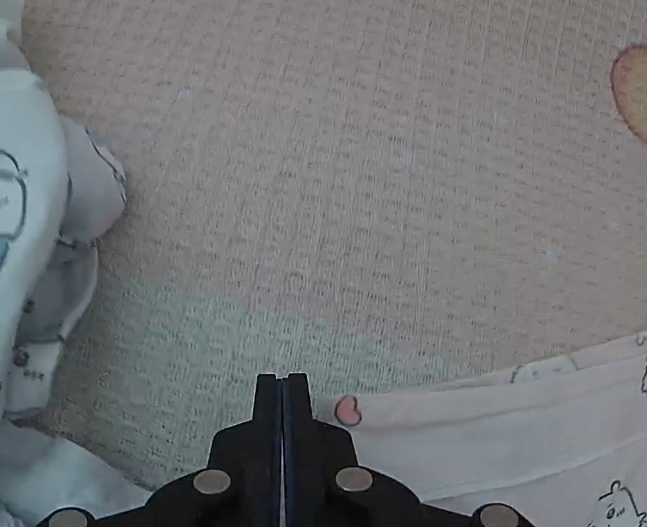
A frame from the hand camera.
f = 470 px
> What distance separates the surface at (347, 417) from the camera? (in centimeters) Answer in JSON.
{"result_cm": 11.7}
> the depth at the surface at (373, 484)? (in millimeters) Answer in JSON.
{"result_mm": 74}
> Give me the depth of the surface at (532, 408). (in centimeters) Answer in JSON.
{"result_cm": 12.2}
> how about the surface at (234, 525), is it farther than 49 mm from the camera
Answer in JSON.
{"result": true}
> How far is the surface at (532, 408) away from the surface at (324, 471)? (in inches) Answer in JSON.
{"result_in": 2.9}
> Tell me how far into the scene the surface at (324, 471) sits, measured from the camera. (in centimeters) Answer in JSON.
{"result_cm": 8.0}
